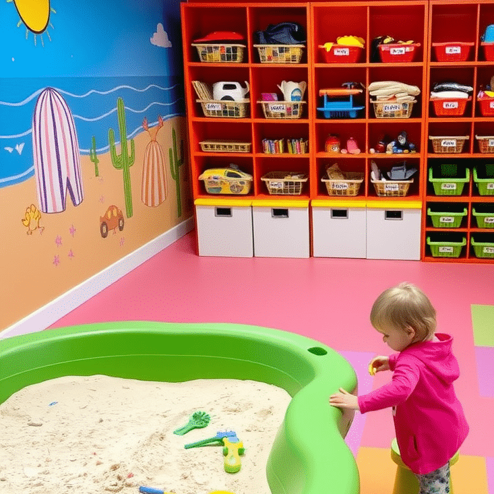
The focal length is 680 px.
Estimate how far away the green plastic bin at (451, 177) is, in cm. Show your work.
Edges: (428, 179), (470, 179)
Real span ≈ 37.1 cm
Apparent span = 470 − 428 = 42 px
Distance = focal length × real span ÷ apparent span = 680 × 37.1 ÷ 42 = 600.7 cm
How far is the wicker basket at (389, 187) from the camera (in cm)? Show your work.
Edges: (371, 182), (412, 184)
Real span ≈ 36.9 cm
Apparent span = √((412 − 371)² + (184 − 182)²) = 41 px
Distance = focal length × real span ÷ apparent span = 680 × 36.9 ÷ 41 = 612.0 cm
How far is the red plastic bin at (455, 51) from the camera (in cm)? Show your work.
Edges: (432, 46), (473, 45)
Real span ≈ 35.8 cm
Apparent span = √((473 − 432)² + (46 − 45)²) = 41 px
Distance = focal length × real span ÷ apparent span = 680 × 35.8 ÷ 41 = 593.8 cm
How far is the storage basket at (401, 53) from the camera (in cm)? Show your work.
Edges: (377, 49), (418, 48)
Real span ≈ 36.2 cm
Apparent span = √((418 − 377)² + (49 − 48)²) = 41 px
Distance = focal length × real span ÷ apparent span = 680 × 36.2 ÷ 41 = 600.4 cm
